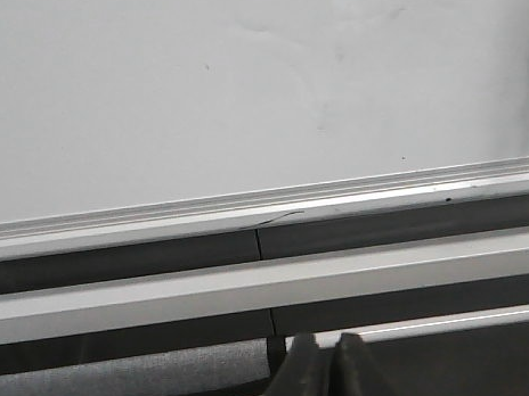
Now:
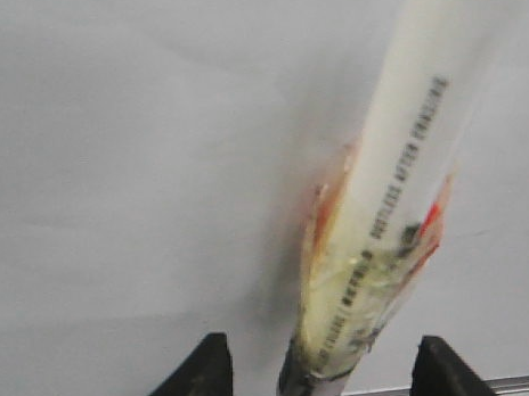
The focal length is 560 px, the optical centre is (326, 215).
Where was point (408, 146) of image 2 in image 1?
out of view
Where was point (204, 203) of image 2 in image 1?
out of view
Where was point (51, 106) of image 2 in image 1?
out of view
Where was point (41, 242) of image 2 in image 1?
[435, 13]
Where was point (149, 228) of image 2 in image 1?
out of view
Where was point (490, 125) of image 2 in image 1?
out of view
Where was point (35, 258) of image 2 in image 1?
[431, 25]
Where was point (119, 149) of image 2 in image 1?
out of view
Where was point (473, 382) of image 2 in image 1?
on the gripper
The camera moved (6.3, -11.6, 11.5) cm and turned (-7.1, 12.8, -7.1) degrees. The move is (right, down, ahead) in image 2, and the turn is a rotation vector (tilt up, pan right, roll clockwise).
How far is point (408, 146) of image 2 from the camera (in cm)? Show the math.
Same point in image 1: out of view, so can't triangulate
Estimated depth ~ 8.9 cm
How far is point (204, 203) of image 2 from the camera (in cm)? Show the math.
Same point in image 1: out of view, so can't triangulate
Estimated depth ~ 11.6 cm
